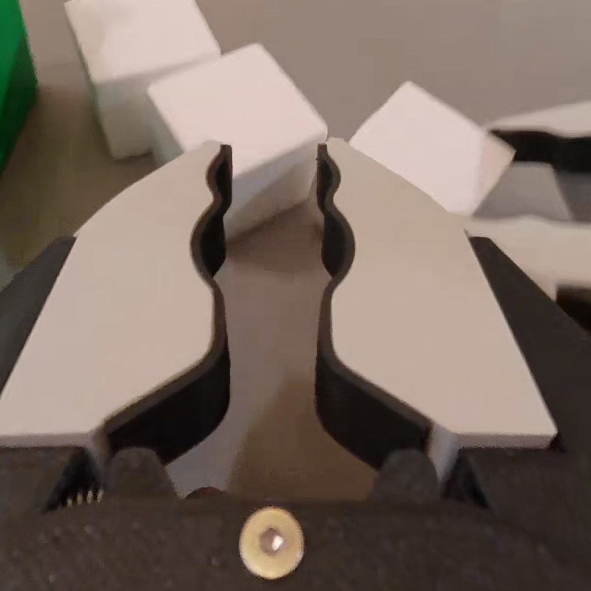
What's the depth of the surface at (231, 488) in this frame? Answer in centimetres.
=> 18.6 centimetres
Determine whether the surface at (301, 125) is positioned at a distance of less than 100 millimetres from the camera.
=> no
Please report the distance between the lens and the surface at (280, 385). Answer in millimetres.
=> 199 millimetres
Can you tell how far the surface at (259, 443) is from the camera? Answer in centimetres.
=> 19.2 centimetres
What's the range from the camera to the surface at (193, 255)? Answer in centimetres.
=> 8.9 centimetres
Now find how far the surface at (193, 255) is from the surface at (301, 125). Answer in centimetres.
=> 10.6 centimetres
